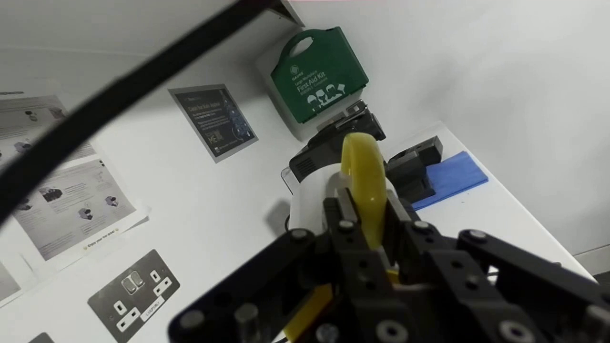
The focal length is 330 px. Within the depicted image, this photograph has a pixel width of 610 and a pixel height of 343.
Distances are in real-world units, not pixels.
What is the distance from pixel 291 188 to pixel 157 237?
0.338 meters

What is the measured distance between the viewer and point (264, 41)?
50.27 inches

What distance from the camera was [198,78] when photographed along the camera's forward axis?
1.002 m

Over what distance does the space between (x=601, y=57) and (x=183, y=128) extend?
1.404m

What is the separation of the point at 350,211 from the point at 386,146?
4.416 feet

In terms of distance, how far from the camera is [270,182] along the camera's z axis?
1.087m

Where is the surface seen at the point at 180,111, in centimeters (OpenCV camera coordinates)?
(-31.0, -15.5, 84.8)

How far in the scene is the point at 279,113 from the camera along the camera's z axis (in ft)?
4.770

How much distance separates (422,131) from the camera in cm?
133.4

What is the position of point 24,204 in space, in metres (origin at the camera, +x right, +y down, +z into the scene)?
(-0.380, 0.046, 0.450)

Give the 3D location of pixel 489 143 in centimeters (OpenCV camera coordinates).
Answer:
(76.6, -11.4, 132.3)

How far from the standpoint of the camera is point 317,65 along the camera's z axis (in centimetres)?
131.5

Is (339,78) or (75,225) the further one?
(339,78)

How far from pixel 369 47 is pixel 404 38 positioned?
134 mm

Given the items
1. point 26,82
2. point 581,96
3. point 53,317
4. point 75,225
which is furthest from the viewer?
point 581,96

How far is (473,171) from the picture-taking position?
2.419 ft

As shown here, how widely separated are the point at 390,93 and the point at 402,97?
5.4cm

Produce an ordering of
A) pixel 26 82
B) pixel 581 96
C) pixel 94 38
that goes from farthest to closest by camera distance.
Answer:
pixel 581 96, pixel 94 38, pixel 26 82

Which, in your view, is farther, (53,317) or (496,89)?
(496,89)

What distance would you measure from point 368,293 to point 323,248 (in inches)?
1.48

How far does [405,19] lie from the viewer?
48.77 inches

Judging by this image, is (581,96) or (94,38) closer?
(94,38)

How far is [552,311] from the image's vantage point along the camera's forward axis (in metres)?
0.096
